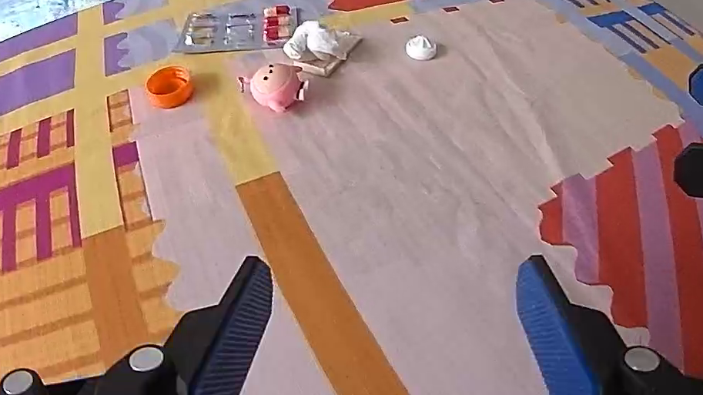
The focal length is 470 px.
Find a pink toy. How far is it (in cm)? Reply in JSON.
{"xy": [277, 85], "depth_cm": 26.7}
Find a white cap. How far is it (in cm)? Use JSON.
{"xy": [419, 46], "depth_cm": 32.9}
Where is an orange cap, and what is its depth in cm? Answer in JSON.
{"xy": [171, 85], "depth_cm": 28.8}
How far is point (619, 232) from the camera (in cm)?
23.4
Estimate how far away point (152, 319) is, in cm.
17.9
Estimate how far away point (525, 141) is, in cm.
27.9
